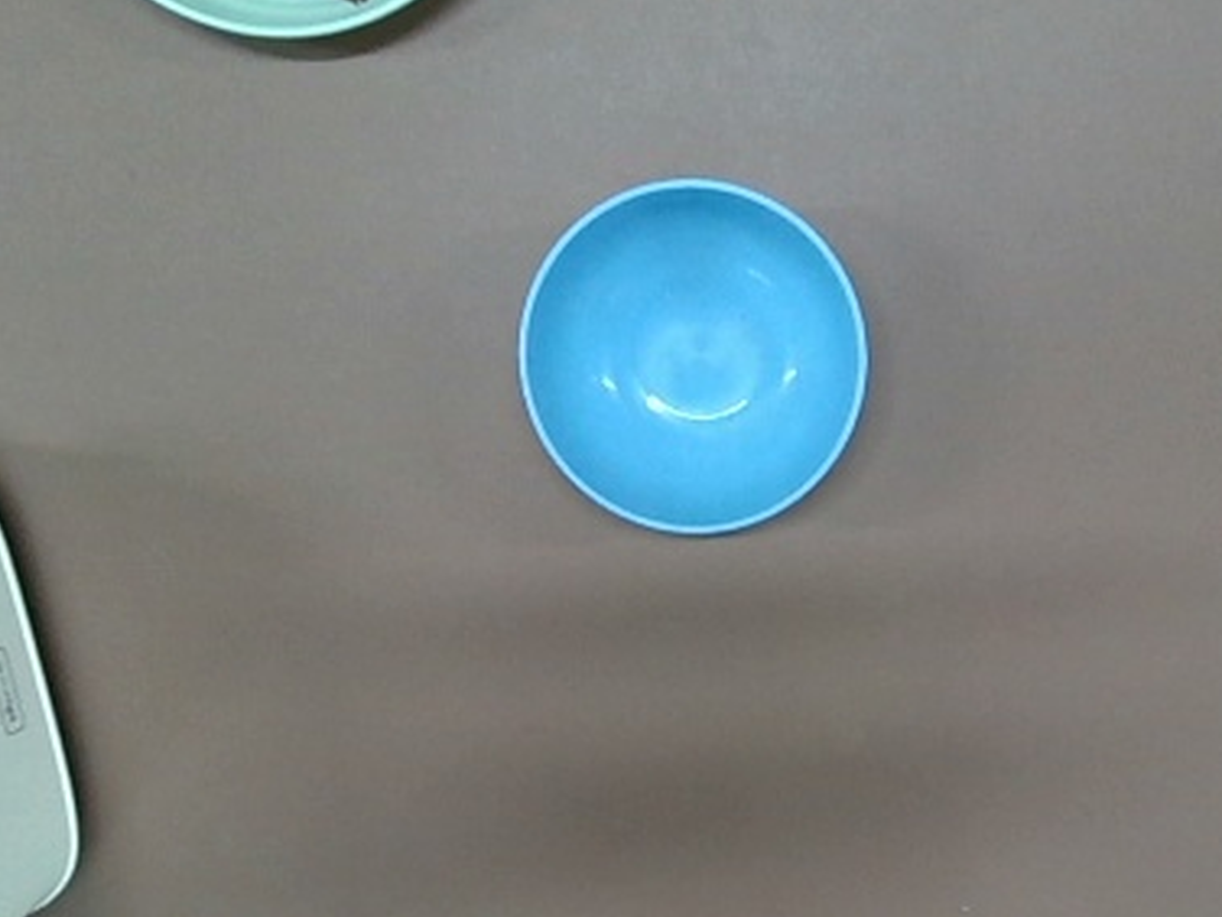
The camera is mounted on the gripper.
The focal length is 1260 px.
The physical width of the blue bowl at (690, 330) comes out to 136 mm.
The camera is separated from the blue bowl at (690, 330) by 525 mm.
